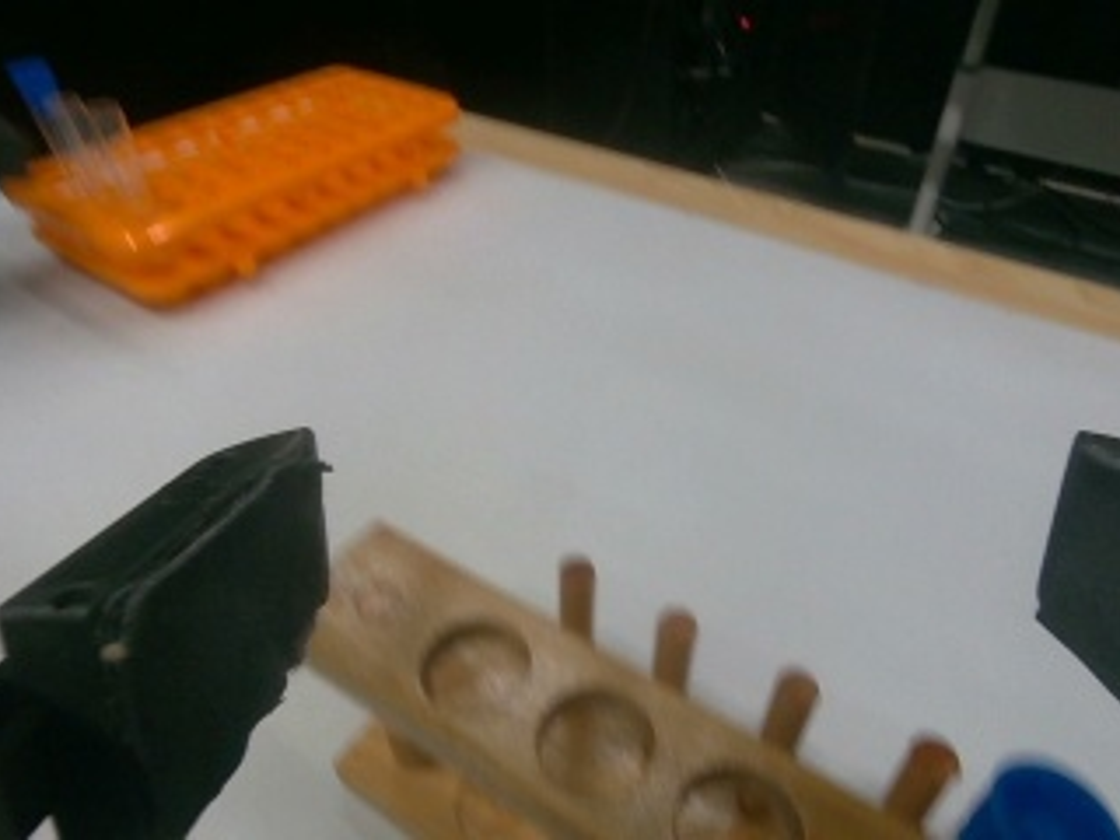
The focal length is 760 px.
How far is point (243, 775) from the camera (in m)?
0.222
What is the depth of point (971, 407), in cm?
35.4
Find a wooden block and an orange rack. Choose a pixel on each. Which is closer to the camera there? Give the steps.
Wooden block: pixel (575, 743), depth ~ 14.7 cm
Orange rack: pixel (264, 166), depth ~ 42.8 cm
Depths: 14.7 < 42.8
Answer: wooden block
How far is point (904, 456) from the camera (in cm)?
32.8
